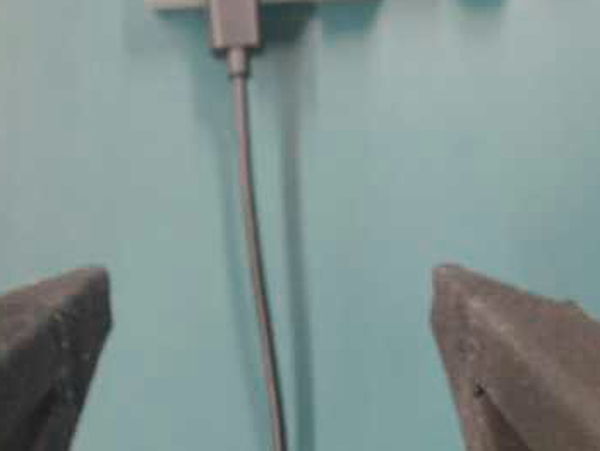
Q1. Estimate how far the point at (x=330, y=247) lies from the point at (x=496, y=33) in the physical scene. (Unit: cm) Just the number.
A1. 8

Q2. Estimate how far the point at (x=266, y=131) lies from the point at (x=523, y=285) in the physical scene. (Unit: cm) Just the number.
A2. 8

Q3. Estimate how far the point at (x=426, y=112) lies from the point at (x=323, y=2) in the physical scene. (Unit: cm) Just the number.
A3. 4

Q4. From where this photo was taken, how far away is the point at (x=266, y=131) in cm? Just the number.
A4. 30

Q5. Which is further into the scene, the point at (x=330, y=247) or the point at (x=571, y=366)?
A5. point at (x=330, y=247)

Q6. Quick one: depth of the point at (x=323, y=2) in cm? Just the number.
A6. 31

